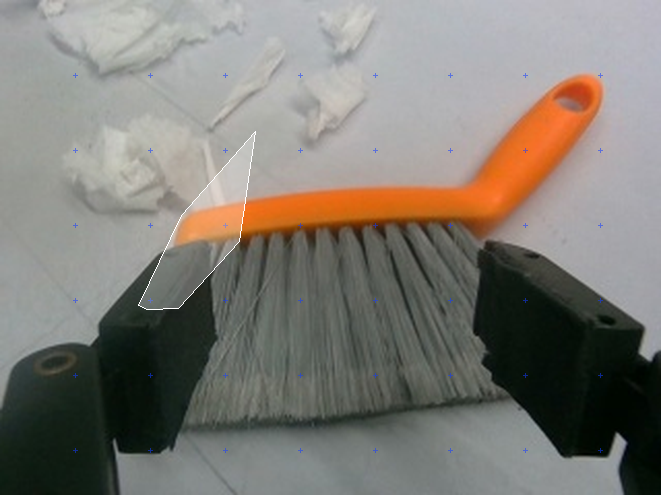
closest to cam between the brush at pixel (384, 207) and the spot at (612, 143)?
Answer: the brush at pixel (384, 207)
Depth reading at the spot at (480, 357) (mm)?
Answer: 138 millimeters
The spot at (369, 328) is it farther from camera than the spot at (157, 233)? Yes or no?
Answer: no
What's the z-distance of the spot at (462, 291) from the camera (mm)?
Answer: 146 millimeters
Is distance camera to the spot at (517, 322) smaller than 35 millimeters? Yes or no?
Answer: no
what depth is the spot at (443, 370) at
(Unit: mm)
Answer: 137 millimeters
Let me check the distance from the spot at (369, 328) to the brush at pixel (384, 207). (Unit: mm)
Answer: 45 millimeters
